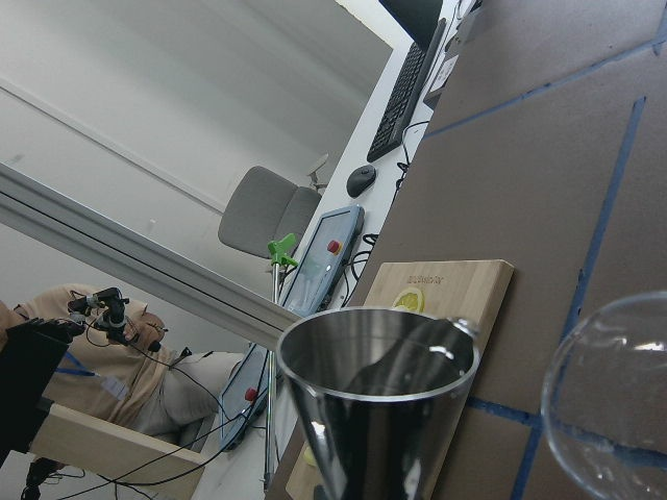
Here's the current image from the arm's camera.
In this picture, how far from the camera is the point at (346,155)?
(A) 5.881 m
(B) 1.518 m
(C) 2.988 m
(B)
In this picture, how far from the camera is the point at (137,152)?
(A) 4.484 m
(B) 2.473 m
(B)
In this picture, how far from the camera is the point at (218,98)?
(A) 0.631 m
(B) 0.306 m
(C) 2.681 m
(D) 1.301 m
(C)
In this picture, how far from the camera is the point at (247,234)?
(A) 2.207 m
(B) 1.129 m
(A)
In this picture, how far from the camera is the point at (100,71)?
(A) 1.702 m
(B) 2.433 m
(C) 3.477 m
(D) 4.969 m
(B)
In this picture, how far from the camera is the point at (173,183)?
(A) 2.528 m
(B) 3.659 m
(A)
